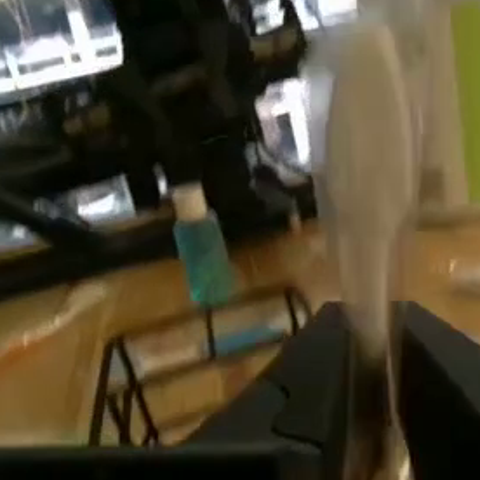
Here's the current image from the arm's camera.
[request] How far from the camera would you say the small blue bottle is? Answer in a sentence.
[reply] It's about 0.435 m away.
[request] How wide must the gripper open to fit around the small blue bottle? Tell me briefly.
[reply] 0.036 m, roughly.
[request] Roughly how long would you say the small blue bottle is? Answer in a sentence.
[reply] I'd say 0.098 m.
